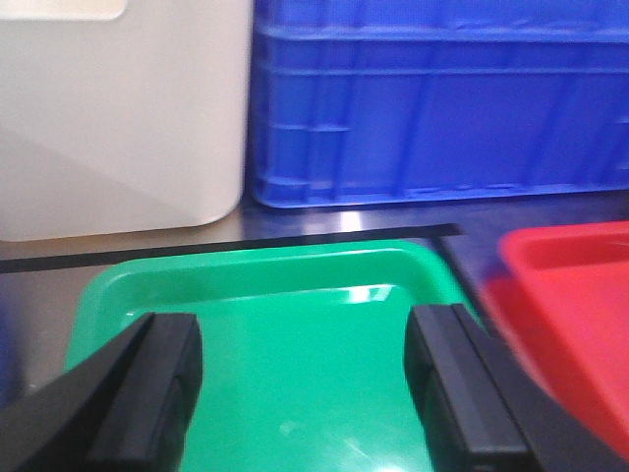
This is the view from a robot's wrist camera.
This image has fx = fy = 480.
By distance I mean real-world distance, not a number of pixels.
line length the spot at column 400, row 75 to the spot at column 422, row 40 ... 0.031 m
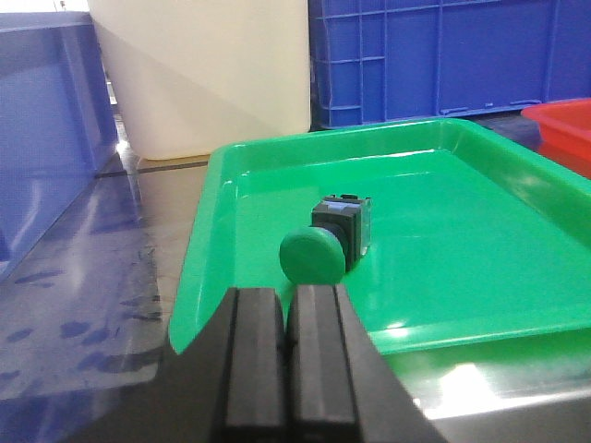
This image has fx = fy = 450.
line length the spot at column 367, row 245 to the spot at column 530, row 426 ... 0.144 m
